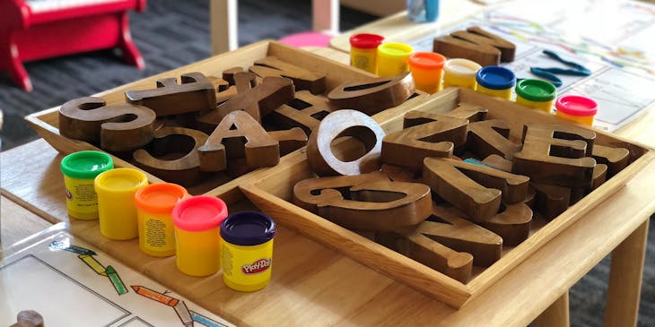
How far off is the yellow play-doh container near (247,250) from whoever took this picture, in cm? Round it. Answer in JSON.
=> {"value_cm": 138}
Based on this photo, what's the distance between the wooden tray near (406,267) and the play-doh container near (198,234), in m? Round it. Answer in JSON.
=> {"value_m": 0.24}
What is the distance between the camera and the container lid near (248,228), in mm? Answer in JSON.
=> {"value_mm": 1406}
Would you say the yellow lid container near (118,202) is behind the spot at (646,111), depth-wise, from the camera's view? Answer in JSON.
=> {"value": false}
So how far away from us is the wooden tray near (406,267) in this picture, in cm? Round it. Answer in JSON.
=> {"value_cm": 140}
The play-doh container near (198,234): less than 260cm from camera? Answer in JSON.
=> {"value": true}
